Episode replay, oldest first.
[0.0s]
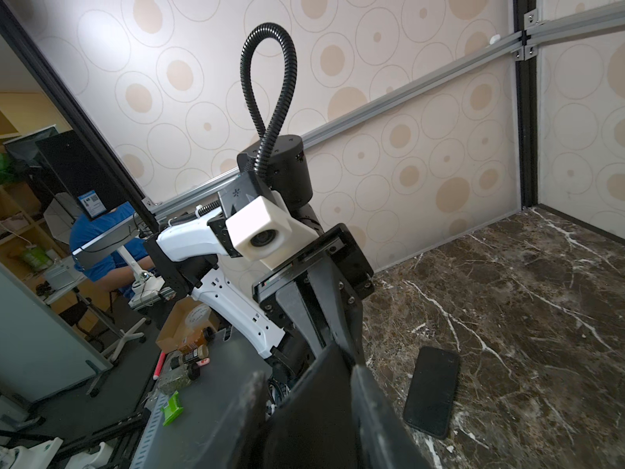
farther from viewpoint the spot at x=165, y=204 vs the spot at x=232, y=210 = spot at x=165, y=204
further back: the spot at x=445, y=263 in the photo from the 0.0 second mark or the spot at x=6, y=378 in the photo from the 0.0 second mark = spot at x=6, y=378 in the photo from the 0.0 second mark
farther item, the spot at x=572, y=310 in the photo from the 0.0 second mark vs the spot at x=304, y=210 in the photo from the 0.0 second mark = spot at x=572, y=310 in the photo from the 0.0 second mark
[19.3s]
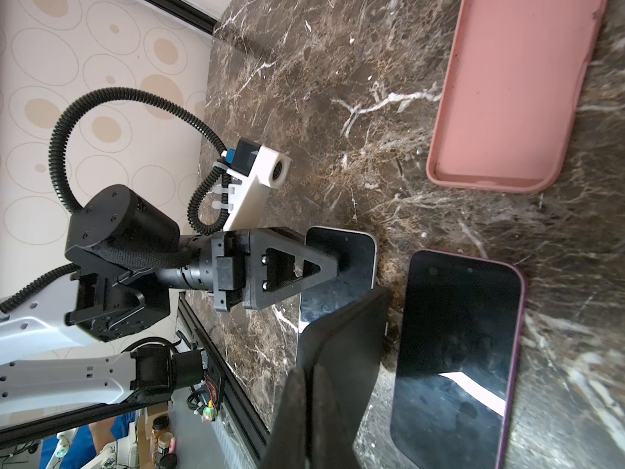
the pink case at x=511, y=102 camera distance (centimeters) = 16
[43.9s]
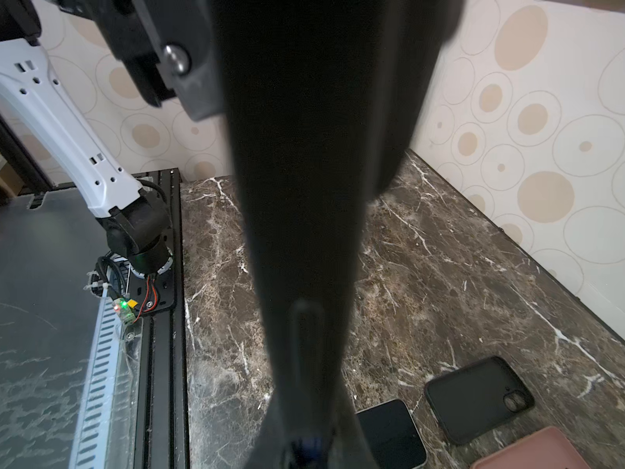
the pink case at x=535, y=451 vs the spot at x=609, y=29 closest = pink case at x=535, y=451
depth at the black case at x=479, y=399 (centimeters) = 39
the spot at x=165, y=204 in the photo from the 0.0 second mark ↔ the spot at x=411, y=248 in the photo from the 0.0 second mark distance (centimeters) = 74
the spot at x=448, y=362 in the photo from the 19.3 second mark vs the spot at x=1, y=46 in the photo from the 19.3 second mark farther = spot at x=1, y=46 in the photo from the 19.3 second mark
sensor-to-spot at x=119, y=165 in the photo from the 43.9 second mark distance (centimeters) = 36
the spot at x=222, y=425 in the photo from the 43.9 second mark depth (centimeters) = 35
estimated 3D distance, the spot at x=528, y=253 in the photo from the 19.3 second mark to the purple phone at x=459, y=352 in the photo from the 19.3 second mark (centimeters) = 7
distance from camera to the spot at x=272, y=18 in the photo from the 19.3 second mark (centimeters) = 43
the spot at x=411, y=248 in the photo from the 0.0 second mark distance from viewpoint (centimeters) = 86
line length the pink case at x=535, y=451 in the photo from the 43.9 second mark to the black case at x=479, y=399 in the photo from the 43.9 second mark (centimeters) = 7
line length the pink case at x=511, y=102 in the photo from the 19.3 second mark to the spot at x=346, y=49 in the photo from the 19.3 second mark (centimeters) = 19
